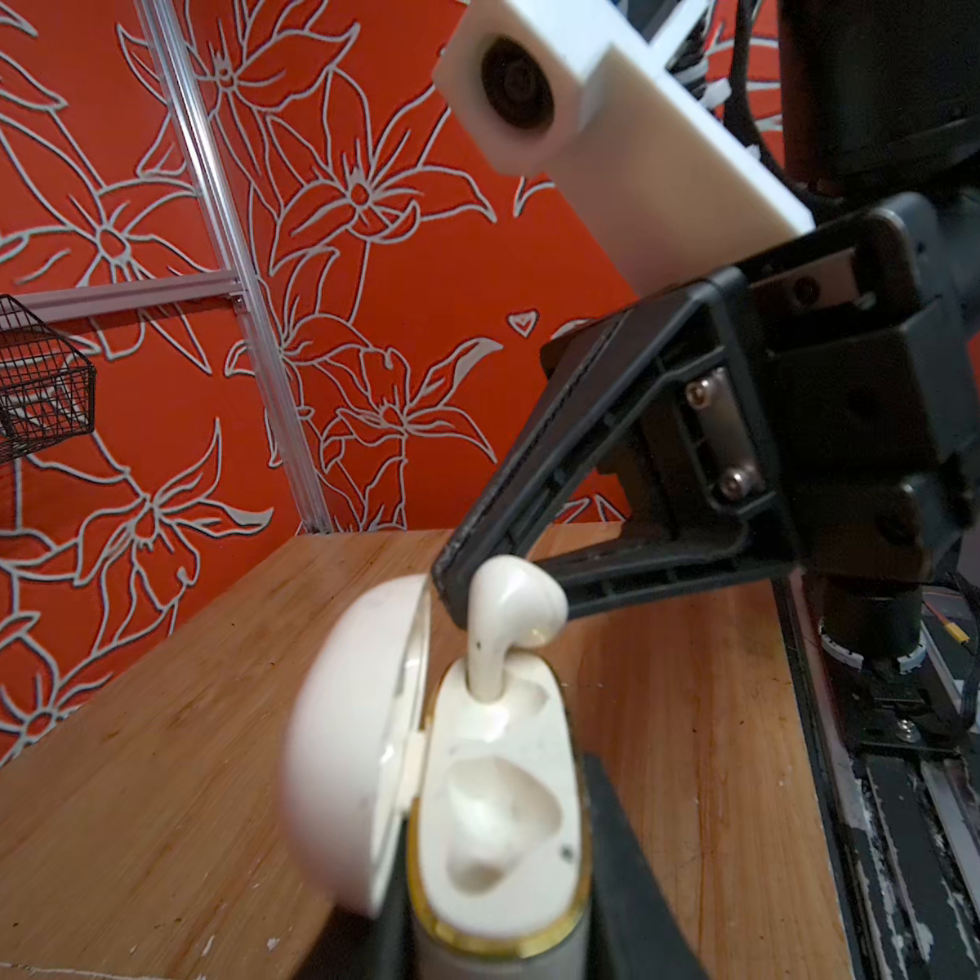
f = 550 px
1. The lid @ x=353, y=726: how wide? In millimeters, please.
Just about 15mm.
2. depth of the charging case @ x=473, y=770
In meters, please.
Somewhere near 0.070m.
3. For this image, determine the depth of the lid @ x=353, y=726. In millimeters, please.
It's about 67mm away.
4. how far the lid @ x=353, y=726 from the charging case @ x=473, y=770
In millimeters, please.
Roughly 16mm in a straight line.
